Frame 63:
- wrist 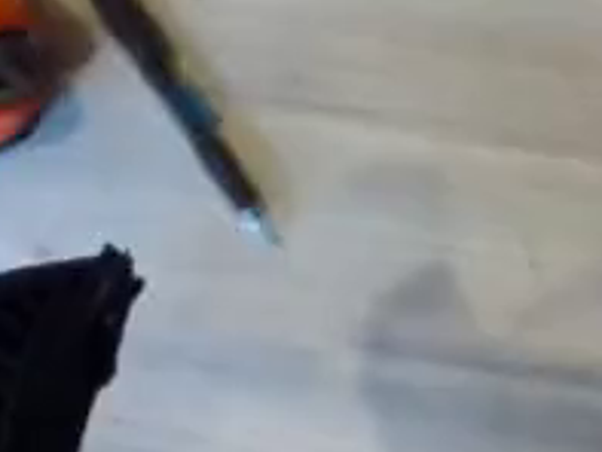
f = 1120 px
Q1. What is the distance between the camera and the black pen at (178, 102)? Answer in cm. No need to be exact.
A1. 46

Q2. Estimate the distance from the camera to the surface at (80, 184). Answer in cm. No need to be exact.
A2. 48

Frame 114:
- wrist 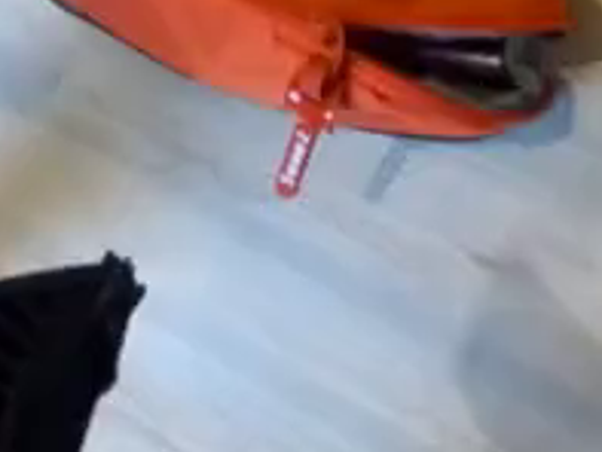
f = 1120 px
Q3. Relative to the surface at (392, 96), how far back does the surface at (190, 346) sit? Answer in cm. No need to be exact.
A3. 12

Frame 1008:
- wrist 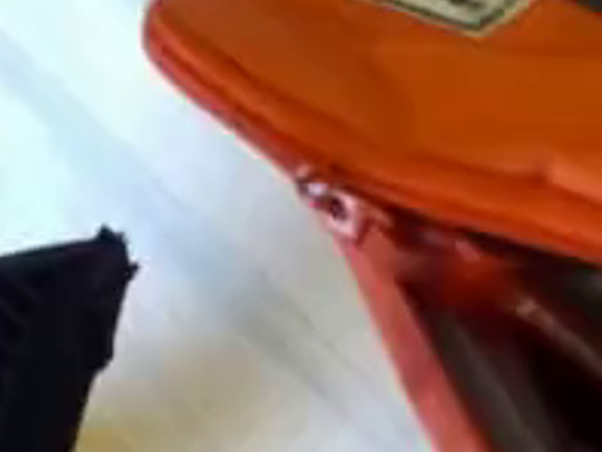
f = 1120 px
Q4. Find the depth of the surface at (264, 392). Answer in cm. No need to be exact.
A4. 36

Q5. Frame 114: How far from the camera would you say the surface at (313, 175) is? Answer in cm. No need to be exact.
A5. 44

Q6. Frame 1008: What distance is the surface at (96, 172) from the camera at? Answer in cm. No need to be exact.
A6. 41

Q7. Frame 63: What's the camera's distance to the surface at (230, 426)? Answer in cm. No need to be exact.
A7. 46

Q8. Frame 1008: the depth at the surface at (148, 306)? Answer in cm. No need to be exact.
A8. 40

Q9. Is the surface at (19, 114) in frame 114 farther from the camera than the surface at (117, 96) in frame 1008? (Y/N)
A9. Y.

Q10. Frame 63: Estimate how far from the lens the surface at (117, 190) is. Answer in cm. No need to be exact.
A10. 47

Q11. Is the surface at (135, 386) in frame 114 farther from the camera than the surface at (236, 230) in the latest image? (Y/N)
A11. Y.

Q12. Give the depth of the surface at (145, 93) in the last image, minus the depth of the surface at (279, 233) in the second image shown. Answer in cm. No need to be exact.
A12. -7

